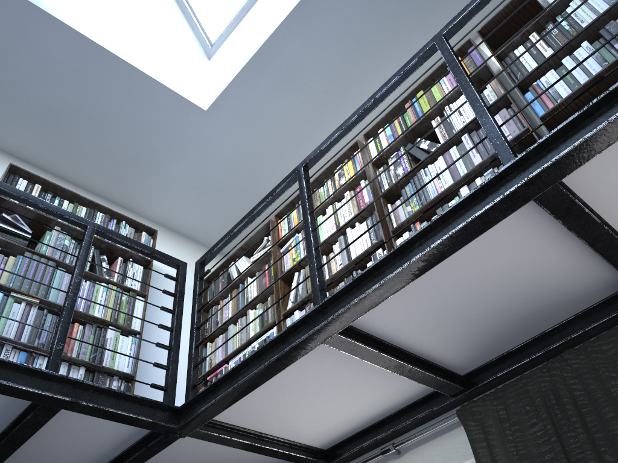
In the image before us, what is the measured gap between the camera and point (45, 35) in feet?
10.4

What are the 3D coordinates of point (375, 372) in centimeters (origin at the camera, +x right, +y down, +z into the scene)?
(28, 69, 226)

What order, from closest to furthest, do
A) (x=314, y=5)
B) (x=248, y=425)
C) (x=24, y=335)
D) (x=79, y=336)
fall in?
(x=248, y=425)
(x=24, y=335)
(x=79, y=336)
(x=314, y=5)

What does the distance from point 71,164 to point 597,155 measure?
3.47 metres

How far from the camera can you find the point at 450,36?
210 centimetres

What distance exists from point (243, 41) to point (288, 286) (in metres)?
1.70

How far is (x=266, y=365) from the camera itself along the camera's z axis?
1.99 meters

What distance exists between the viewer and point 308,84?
357 centimetres

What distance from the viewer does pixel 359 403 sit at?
2.44 meters

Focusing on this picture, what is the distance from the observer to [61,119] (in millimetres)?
3578

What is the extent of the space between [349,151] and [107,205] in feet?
6.30

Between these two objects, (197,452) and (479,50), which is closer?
(197,452)

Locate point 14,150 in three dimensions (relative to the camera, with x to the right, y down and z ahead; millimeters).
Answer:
(-2041, -414, 3709)

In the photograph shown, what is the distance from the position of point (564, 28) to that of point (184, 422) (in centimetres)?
250

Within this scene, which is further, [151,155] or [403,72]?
[151,155]

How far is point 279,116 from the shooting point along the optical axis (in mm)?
3725

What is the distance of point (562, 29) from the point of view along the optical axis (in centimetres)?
256

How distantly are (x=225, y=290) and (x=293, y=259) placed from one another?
2.45ft

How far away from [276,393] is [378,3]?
2309mm

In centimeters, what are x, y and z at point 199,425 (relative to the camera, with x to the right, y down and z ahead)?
(-47, 92, 227)

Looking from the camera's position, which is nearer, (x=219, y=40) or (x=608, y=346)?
(x=608, y=346)

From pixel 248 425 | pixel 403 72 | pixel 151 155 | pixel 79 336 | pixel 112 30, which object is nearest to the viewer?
pixel 403 72

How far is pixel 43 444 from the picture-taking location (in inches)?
95.4
